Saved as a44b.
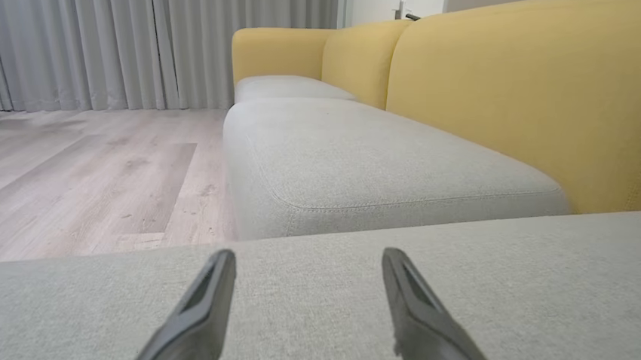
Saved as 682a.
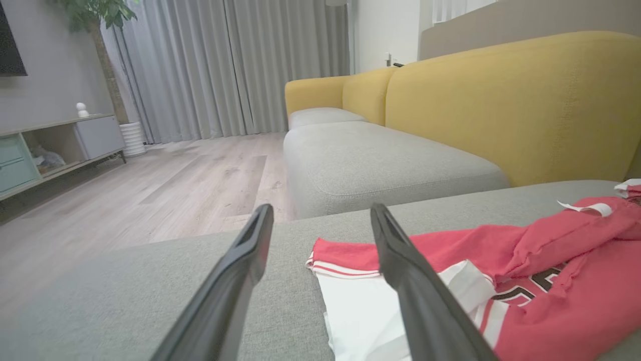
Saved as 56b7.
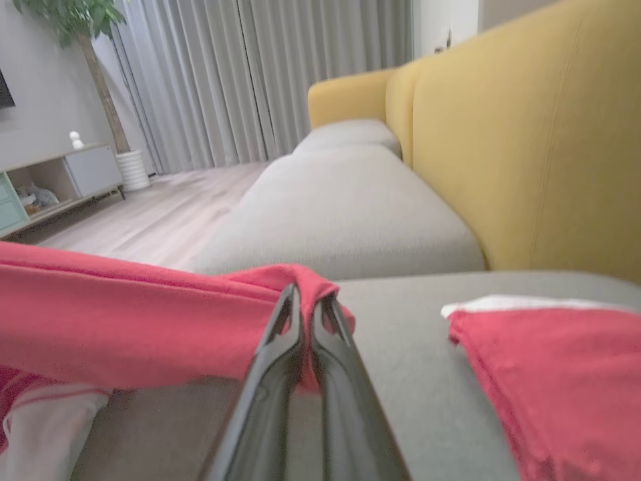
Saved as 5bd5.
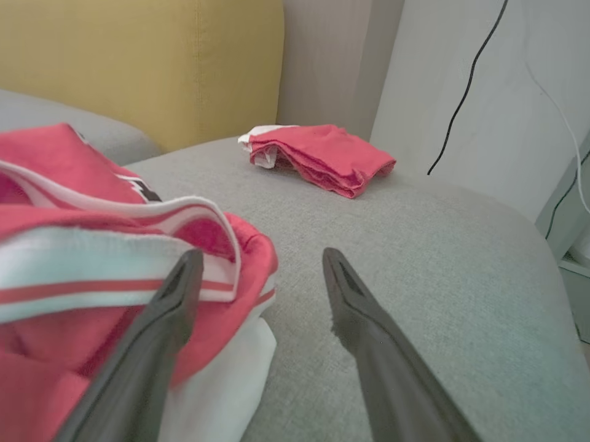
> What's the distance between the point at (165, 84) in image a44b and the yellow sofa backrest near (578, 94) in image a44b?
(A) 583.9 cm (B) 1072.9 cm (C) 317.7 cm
C
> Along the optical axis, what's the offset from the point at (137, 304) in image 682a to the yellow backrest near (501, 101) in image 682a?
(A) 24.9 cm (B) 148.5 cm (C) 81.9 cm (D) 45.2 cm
D
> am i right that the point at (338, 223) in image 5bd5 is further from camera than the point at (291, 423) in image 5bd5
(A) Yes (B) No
A
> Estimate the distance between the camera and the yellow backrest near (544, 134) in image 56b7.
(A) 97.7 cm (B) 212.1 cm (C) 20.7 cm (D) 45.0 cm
D
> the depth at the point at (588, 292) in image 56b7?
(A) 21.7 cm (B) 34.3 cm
B
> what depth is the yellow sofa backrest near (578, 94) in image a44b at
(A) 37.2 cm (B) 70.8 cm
B
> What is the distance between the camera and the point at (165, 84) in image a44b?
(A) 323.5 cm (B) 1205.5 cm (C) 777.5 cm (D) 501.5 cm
A
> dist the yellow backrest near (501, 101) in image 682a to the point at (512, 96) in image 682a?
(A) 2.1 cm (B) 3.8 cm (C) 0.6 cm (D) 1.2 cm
B
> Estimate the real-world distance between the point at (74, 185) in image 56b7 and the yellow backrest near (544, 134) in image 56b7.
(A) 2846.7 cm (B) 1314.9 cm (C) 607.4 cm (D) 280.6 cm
D
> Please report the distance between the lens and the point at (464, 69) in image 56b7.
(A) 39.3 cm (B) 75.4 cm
B
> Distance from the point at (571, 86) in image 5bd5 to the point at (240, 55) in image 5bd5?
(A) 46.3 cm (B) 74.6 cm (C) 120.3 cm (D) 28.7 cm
B
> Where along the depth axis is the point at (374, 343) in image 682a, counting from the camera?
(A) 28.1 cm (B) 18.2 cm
B
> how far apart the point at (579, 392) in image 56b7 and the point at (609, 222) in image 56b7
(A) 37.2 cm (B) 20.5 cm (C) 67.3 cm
A
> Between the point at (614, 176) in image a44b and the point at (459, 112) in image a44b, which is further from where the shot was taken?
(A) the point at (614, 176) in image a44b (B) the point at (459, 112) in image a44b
B
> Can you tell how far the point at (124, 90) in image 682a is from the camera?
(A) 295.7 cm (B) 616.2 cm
A
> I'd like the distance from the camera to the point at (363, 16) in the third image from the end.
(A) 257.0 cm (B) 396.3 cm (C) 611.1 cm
A
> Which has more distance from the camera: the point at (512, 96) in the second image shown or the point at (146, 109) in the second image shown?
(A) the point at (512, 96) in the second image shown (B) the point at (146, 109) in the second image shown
B
